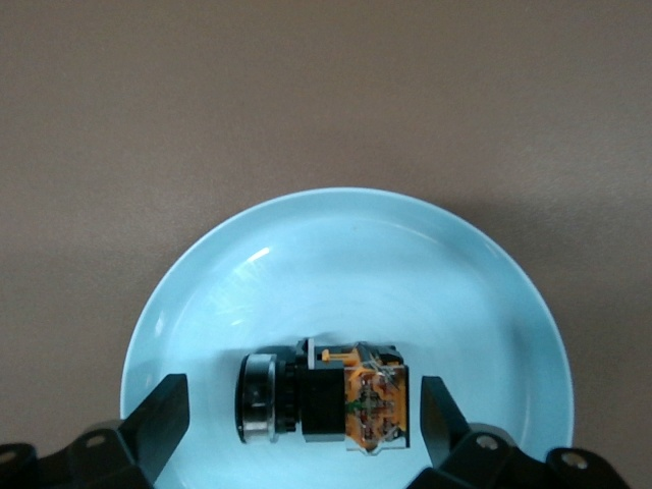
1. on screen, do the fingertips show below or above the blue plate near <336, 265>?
In the picture, the fingertips are below the blue plate near <336, 265>.
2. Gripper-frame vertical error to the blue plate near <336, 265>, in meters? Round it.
It's 0.05m up in the gripper's frame.
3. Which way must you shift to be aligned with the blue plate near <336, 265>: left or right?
Right for the blue plate near <336, 265>.
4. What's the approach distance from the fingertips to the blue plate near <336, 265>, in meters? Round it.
Roughly 0.01m ahead of the tips.
